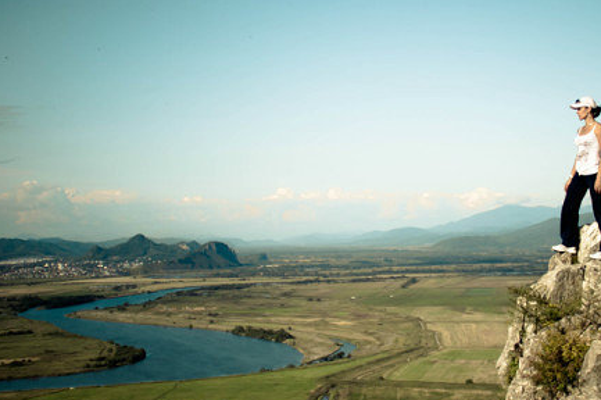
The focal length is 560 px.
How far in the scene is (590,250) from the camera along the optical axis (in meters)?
17.4

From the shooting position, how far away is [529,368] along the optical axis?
53.9 feet

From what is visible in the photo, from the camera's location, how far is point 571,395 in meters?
15.0

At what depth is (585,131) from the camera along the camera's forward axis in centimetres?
1647

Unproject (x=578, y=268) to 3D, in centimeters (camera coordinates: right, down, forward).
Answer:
(917, 232, 1693)

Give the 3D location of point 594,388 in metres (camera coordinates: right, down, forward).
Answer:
(8.39, 5.40, 14.38)

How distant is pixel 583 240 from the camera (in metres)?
18.0

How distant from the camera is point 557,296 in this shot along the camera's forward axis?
1692 cm

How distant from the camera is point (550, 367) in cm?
1571

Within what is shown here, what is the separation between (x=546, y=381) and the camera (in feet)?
51.7

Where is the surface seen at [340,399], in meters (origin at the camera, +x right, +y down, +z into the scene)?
(6.23, 28.56, 77.63)

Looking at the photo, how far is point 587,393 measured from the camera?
14480 mm
